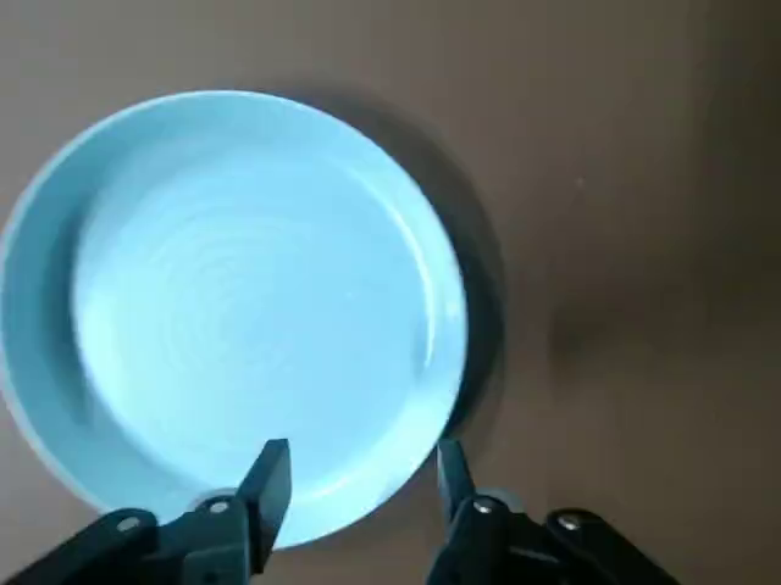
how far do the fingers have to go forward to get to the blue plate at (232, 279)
approximately 0.051 metres
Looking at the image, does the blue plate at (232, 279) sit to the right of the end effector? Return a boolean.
false
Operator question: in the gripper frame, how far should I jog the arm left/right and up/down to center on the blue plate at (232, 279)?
left: 0.059 metres / up: 0.055 metres
